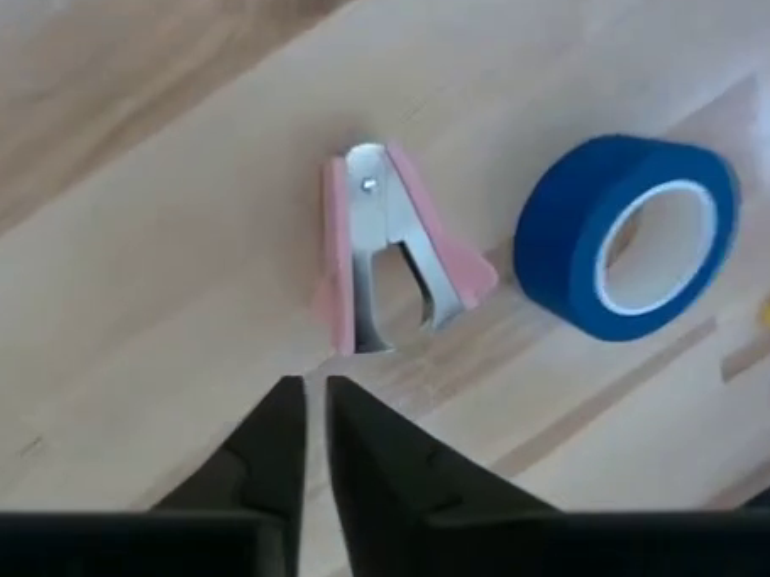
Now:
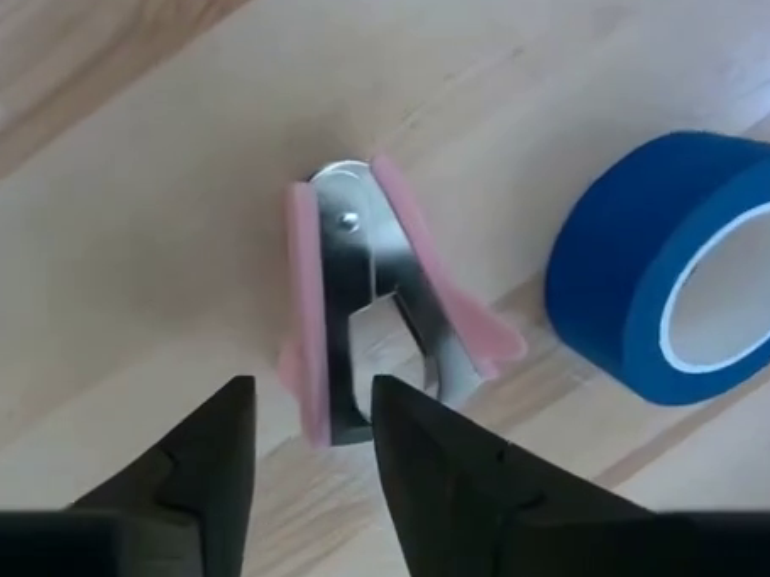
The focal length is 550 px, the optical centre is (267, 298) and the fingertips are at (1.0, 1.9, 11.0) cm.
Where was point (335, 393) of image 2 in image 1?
[360, 310]
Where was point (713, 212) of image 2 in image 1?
[627, 188]
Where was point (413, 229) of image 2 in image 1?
[416, 194]
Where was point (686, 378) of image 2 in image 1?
[619, 318]
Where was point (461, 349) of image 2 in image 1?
[449, 283]
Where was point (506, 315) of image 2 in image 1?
[485, 259]
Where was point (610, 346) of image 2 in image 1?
[559, 290]
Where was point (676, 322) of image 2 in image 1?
[608, 273]
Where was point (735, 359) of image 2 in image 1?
[656, 305]
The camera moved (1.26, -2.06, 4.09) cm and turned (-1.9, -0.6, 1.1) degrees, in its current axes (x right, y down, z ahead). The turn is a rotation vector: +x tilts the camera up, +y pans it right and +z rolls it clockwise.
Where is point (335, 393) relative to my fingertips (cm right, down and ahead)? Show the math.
Same point in image 1: (360, 310)
Lens distortion: small
Without the rotation = (360, 310) rotated by (1.9, 0.6, -1.1) degrees = (366, 290)
Parallax in y = 290 − 393 = -103 px
Pixels from centre = 290 − 298 = -8 px
Depth = (focal length × move down − pixels from centre × move ahead) ÷ parallax = (550 × (-2.06) − (-8) × 4.09) ÷ (-103) = (-1133 − (-32.72)) ÷ (-103) = -1100.28 ÷ (-103) = 10.7 cm
Right of the camera = (x − centre x) × depth ÷ focal length = (335 − 267) × 10.7 ÷ 550 = 1.3 cm
Down from the camera = (y − centre y) × depth ÷ focal length = (393 − 298) × 10.7 ÷ 550 = 1.8 cm
From the fingertips = (right, down, depth) − fingertips = (1.3, 1.8, 10.7) − (1.0, 1.9, 11.0) = (0.3, -0.1, -0.3) cm
Between the fingers? yes
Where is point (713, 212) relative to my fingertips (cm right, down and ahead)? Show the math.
Same point in image 1: (627, 188)
Lens distortion: small
Without the rotation = (627, 188) rotated by (1.9, 0.6, -1.1) degrees = (636, 161)
Parallax in x = 636 − 713 = -77 px
Pixels from centre = 636 − 267 = 369 px
Depth = (focal length × move right − pixels from centre × move ahead) ÷ parallax = (550 × 1.26 − 369 × 4.09) ÷ (-77) = (693 − 1509.21) ÷ (-77) = -816.21 ÷ (-77) = 10.6 cm
Right of the camera = (x − centre x) × depth ÷ focal length = (713 − 267) × 10.6 ÷ 550 = 8.6 cm
Down from the camera = (y − centre y) × depth ÷ focal length = (212 − 298) × 10.6 ÷ 550 = -1.7 cm
From the fingertips = (right, down, depth) − fingertips = (8.6, -1.7, 10.6) − (1.0, 1.9, 11.0) = (7.6, -3.6, -0.4) cm
Between the fingers? no
